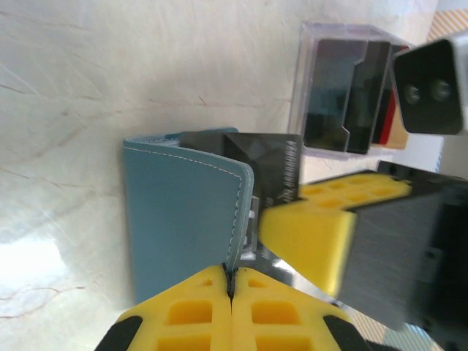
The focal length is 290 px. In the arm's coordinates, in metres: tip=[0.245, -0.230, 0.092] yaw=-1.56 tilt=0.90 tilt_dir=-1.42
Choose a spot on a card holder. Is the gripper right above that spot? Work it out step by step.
Card holder: at (183, 216)
Going straight down, the gripper lands at: (108, 217)
Offset right in the picture ≈ 0.009 m
Offset up in the picture ≈ 0.011 m
Picture right, in the arm's axes = (cos(yaw), sin(yaw)) = (cos(-1.56), sin(-1.56)) = (0.011, -1.000)
Picture up, in the arm's axes = (-sin(yaw), cos(yaw)) = (1.000, 0.011)
Move = offset right × picture right + offset up × picture up = 0.009 × (0.011, -1.000) + 0.011 × (1.000, 0.011) = (0.011, -0.009) m
New position = tip + move = (0.245, -0.230) + (0.011, -0.009) = (0.256, -0.239) m
Distance to move = √(0.011² + (-0.009)²) = 0.014 m
Lined up (within 0.02 m)? 0.014 < 0.02, so yes
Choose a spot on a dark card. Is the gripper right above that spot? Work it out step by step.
Dark card: at (272, 167)
Going straight down, the gripper lands at: (108, 217)
Offset right in the picture ≈ 0.045 m
Offset up in the picture ≈ 0.026 m
Picture right, in the arm's axes = (cos(yaw), sin(yaw)) = (cos(-1.56), sin(-1.56)) = (0.011, -1.000)
Picture up, in the arm's axes = (-sin(yaw), cos(yaw)) = (1.000, 0.011)
Move = offset right × picture right + offset up × picture up = 0.045 × (0.011, -1.000) + 0.026 × (1.000, 0.011) = (0.026, -0.045) m
New position = tip + move = (0.245, -0.230) + (0.026, -0.045) = (0.271, -0.275) m
Distance to move = √(0.026² + (-0.045)²) = 0.052 m
Lined up (within 0.02 m)? 0.052 ≥ 0.02, so no
